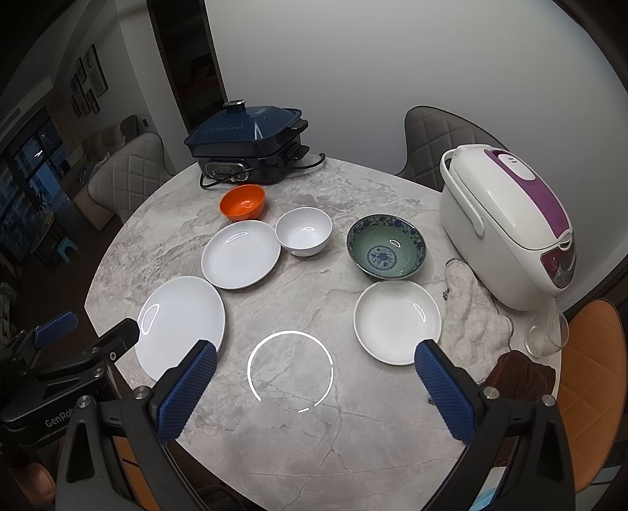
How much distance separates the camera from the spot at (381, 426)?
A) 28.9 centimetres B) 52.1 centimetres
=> A)
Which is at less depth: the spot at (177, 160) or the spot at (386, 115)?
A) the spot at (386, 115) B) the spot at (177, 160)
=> A)
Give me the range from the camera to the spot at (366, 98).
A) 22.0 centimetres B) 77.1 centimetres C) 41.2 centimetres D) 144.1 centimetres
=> B)
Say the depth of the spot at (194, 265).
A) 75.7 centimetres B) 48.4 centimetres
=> B)
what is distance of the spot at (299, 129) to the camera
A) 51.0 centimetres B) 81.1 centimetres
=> A)
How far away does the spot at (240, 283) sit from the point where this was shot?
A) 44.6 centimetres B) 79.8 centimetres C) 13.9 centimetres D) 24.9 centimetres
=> A)
